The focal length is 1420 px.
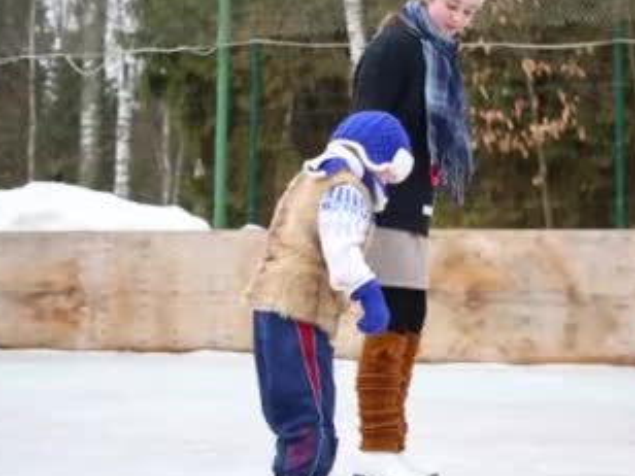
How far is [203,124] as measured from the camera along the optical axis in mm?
12416

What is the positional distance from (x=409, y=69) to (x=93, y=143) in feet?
59.3

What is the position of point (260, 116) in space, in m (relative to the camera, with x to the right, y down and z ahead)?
(-0.36, -0.78, 9.17)

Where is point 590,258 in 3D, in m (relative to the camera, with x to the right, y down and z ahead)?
(1.58, 0.12, 8.15)

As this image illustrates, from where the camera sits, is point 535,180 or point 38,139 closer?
point 535,180

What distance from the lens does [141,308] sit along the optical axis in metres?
9.10

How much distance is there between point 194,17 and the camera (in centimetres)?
961

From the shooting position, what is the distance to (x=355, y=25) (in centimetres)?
916

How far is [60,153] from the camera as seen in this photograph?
23291 mm

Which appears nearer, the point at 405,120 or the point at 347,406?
the point at 405,120

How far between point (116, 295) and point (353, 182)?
240 inches

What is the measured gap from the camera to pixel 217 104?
30.1 feet

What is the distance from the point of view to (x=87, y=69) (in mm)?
11387

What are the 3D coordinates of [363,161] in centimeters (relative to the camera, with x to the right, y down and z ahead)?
(11, -18, 330)

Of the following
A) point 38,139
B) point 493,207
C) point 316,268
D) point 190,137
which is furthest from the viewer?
point 38,139

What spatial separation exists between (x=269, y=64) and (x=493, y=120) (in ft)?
9.85

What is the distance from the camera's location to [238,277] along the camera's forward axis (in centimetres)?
885

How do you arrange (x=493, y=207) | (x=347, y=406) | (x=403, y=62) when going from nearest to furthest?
(x=403, y=62) → (x=347, y=406) → (x=493, y=207)

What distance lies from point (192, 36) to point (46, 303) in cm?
201

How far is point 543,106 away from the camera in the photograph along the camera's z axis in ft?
36.0

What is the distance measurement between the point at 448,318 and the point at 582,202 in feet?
8.94

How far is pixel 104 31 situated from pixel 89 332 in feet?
12.4
